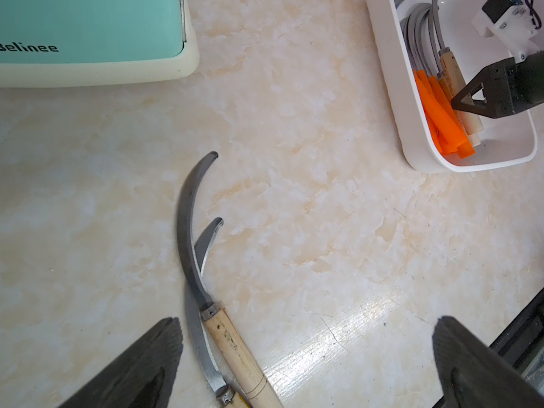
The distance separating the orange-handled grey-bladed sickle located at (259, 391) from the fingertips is 23.0 cm.
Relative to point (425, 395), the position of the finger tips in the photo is higher.
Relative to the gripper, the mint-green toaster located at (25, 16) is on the left.
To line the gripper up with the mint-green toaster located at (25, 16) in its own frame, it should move 20.9 cm to the left and 9.8 cm up.
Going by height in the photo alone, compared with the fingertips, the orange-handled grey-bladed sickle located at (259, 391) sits lower.
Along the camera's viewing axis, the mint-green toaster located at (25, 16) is 20.4 cm out.
